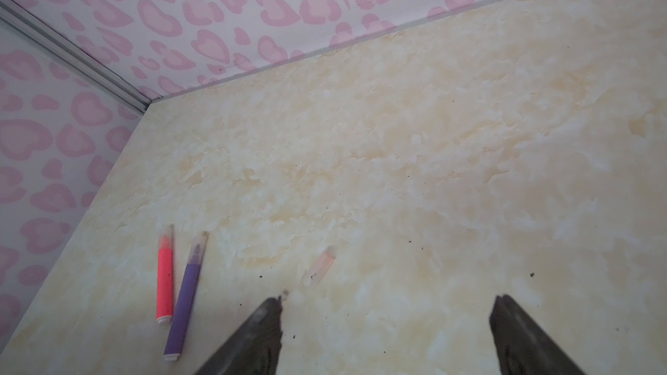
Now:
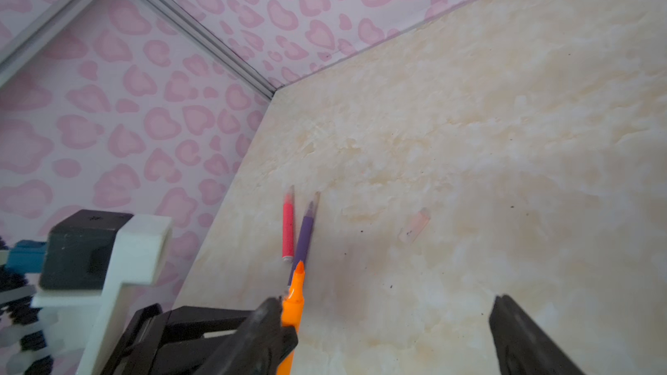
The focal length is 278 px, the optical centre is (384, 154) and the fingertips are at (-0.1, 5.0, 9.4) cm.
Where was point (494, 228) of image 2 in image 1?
[395, 264]
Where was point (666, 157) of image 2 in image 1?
[520, 195]
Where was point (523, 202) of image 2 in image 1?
[419, 237]
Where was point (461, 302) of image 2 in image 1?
[365, 343]
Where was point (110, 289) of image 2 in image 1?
out of view
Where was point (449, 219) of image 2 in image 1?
[354, 257]
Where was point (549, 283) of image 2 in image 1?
[440, 313]
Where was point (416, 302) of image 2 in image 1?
[321, 349]
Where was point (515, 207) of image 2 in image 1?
[412, 241]
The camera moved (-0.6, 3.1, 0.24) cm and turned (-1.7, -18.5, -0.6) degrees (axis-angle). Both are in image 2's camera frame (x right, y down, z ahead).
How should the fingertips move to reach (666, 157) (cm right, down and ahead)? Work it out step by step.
Same point in image 1: (520, 195)
Lens distortion: small
Corrected for the turn = (520, 195) rotated by (1.7, 18.5, 0.6) degrees = (656, 198)
Shift in y = 198 - 157 = 41 px
Pixels from centre = 198 - 154 = 44 px
Depth = (focal length * move down - pixels from centre * move ahead) / shift = (278 * 3.1 - 44 * 0.24) / 41 = (861.8 - 10.56) / 41 = 851.24 / 41 = 20.8 cm
Right of the camera = (x - centre x) * depth / focal length = (666 - 384) * 20.8 / 278 = 21.1 cm
Down from the camera = (y - centre y) * depth / focal length = (157 - 154) * 20.8 / 278 = 0.2 cm
Offset = (right, down, depth) - fingertips = (21.1, 0.2, 20.8) - (-0.1, 5.0, 9.4) = (21.2, -4.8, 11.4) cm
Is that point where the fingertips would close? no
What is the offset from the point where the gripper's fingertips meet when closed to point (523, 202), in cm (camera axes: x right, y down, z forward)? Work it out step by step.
Same point in image 1: (419, 237)
Lens distortion: small, but non-square pixels can throw off triangulation
Depth by eye ≈ 26.3 cm
Right of the camera ≈ 13.2 cm
Down from the camera ≈ 4.3 cm
Offset = (right, down, depth) - fingertips = (13.2, 4.3, 26.3) - (-0.1, 5.0, 9.4) = (13.3, -0.7, 16.9) cm
Is that point where the fingertips would close? no
